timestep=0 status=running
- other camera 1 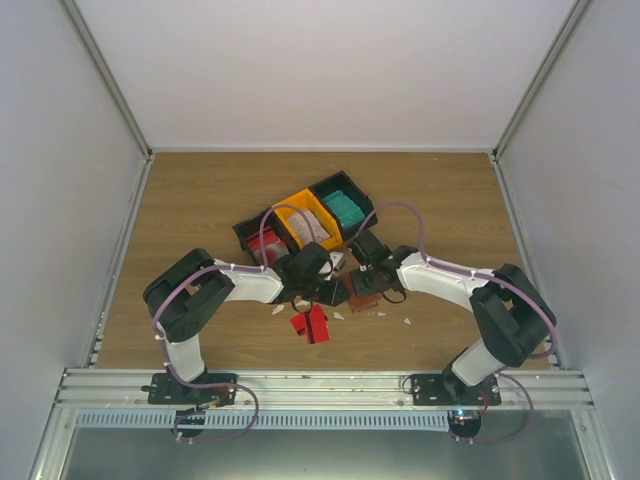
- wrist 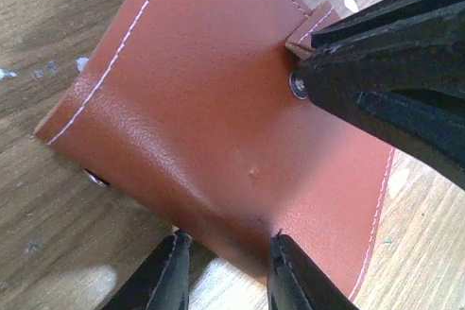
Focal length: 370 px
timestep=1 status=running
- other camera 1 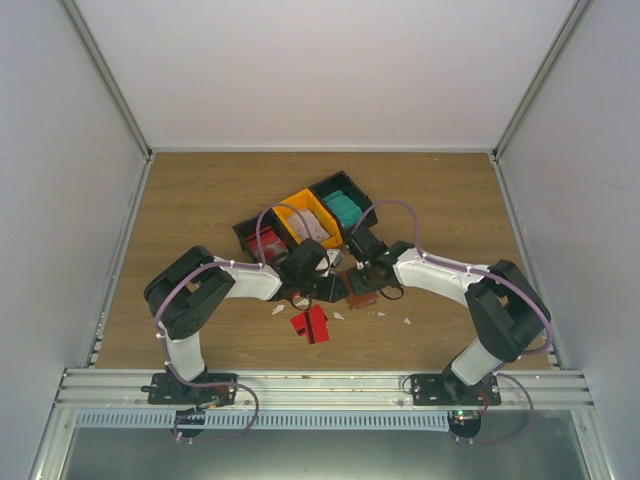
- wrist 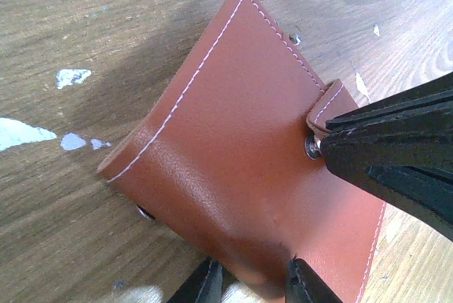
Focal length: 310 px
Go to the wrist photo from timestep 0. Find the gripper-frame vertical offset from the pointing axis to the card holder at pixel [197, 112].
4 cm up
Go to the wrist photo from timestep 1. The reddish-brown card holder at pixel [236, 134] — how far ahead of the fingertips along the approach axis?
1 cm
